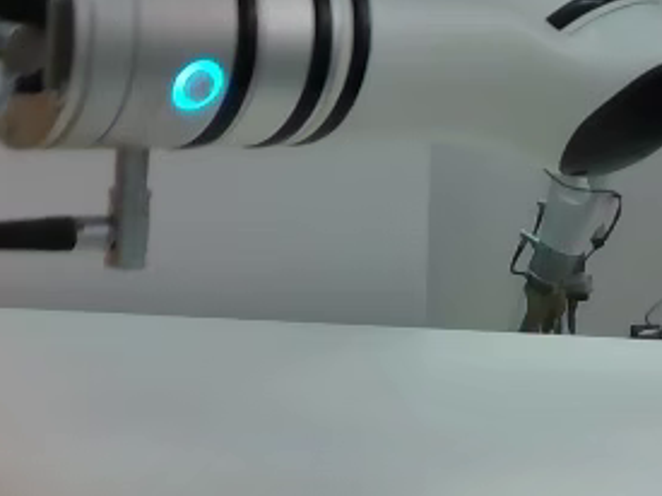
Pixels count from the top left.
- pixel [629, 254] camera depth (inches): 102.1
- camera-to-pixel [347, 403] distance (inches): 25.4
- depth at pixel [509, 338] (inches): 29.3
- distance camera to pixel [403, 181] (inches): 31.3
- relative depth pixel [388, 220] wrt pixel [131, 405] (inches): 6.4
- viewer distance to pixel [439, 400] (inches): 25.6
